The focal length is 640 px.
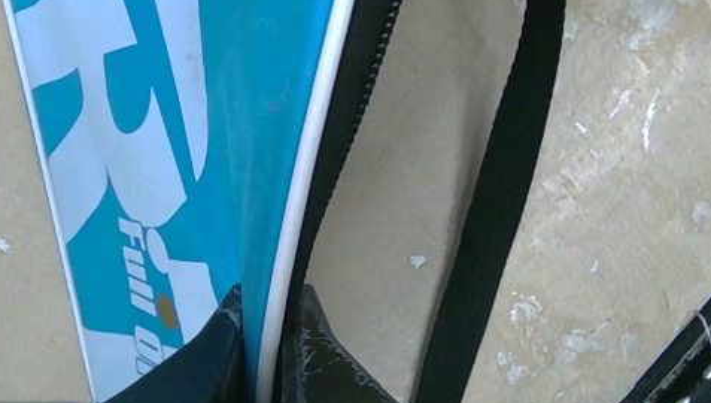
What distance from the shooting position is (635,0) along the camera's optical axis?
0.240 meters

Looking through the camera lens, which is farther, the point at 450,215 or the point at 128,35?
the point at 450,215

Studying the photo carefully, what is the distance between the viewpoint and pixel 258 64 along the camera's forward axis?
123 millimetres

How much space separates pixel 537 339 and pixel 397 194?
0.258 ft

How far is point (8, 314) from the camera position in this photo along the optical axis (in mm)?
250

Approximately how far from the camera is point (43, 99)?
0.735 ft

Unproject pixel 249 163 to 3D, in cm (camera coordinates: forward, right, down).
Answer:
(12.4, -2.1, -0.7)

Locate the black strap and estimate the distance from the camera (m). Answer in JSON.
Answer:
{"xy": [514, 126], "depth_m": 0.245}

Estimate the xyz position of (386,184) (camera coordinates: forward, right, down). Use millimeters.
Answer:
(246, 11, -7)

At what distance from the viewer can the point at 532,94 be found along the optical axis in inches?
9.58

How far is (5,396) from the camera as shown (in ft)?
0.832

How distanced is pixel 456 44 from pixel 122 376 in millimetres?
175

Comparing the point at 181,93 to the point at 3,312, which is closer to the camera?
the point at 181,93

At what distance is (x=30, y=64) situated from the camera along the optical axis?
0.227 meters

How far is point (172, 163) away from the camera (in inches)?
6.81

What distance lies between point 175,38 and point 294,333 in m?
0.090

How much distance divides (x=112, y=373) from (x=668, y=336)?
0.214m

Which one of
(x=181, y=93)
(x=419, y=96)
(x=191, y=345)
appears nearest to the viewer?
(x=191, y=345)
